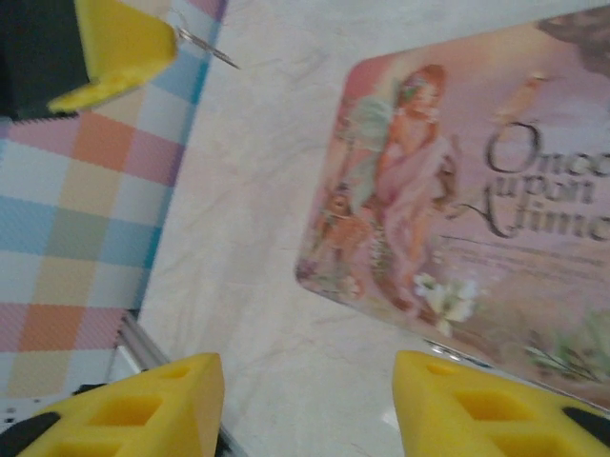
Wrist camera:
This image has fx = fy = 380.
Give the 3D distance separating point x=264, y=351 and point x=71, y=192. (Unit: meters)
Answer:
~0.471 m
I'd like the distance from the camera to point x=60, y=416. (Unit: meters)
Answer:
~0.064 m
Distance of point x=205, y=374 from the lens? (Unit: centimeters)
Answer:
~8.2 cm
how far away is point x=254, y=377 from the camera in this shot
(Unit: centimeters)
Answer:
~43.0 cm
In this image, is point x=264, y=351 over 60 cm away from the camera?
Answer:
nope
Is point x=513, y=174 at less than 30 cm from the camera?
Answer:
yep
